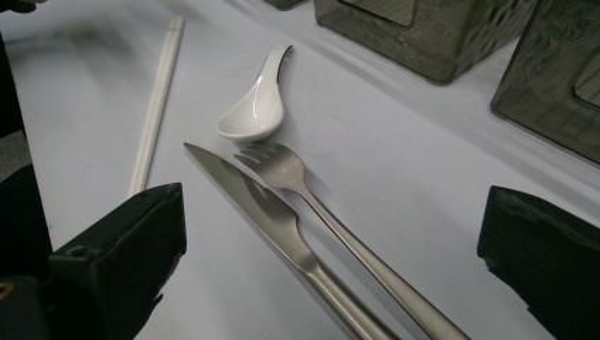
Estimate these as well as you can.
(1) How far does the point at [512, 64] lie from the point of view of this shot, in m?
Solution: 0.174 m.
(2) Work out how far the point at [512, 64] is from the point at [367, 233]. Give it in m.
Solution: 0.128 m.
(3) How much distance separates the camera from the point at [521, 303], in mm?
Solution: 130 mm.
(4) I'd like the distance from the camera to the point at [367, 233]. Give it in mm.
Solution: 159 mm.
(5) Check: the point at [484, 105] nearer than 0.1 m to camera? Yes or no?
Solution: No.
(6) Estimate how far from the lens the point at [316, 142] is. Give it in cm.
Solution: 20.2 cm.
